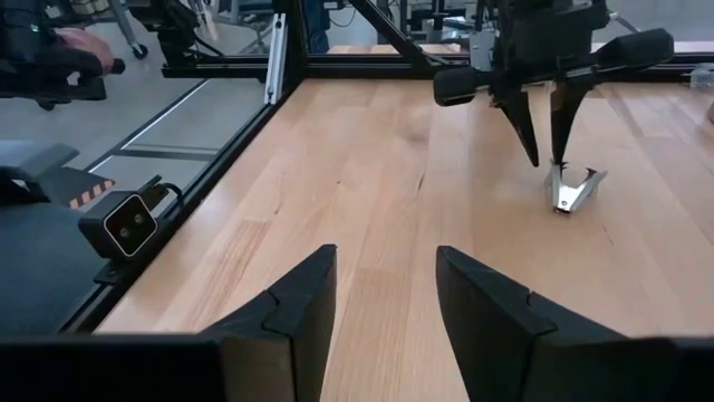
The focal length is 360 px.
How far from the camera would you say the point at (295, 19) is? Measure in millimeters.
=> 591 mm or so.
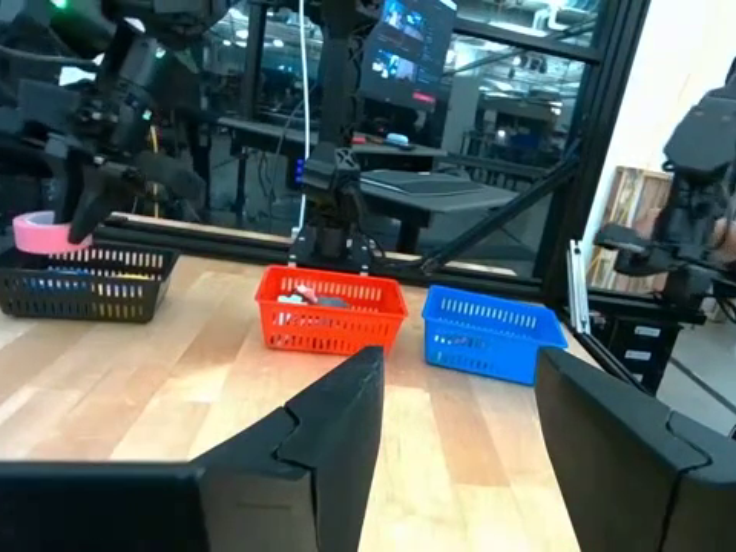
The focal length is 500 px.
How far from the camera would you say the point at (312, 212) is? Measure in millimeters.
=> 747 mm or so.
